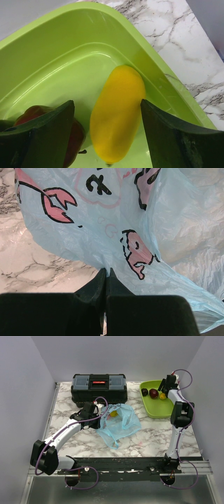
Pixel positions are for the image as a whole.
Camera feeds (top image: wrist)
<question>What's the sideways correction so the jaws line up with the tray @ (154,70)? (Unit: meters) Tell me briefly.</question>
<answer>Something like 0.050m right.</answer>
<question>Determine if the end effector, advanced 0.04m along its pointing direction, would still be short of the tray @ (154,70). Reply YES or NO.</question>
<answer>NO</answer>
